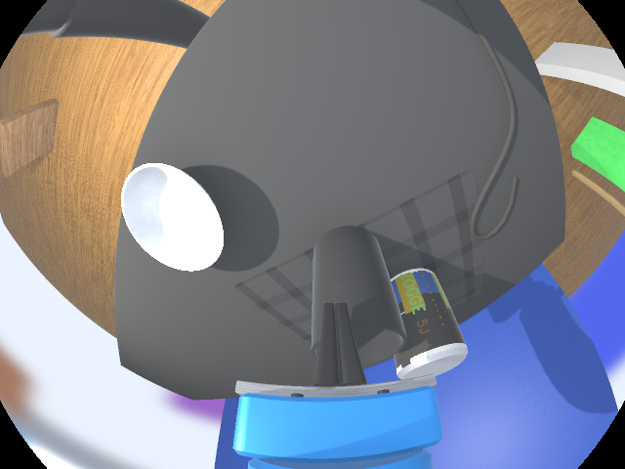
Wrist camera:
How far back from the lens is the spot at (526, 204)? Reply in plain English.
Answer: Close to 7 inches.
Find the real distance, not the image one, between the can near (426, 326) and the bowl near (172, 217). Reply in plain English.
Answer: Estimated: 10 inches.
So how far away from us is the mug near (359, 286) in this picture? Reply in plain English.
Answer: It's about 6 inches away.
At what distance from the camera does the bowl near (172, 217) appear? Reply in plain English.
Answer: I'd say 8 inches.
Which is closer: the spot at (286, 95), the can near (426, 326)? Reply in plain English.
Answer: The spot at (286, 95) is closer to the camera.
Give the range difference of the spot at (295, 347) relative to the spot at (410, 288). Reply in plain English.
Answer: Around 6 inches deeper.
